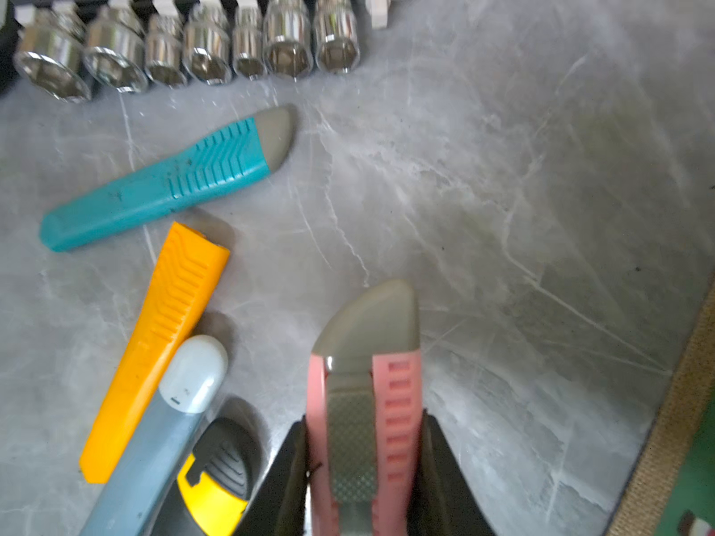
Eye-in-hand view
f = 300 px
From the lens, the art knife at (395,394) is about 8.5cm away.
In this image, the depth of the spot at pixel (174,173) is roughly 16.3cm.
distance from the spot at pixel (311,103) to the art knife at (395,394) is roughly 16.2cm
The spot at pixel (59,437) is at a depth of 16.6cm.
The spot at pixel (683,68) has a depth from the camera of 17.8cm.
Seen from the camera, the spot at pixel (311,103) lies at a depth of 18.0cm.
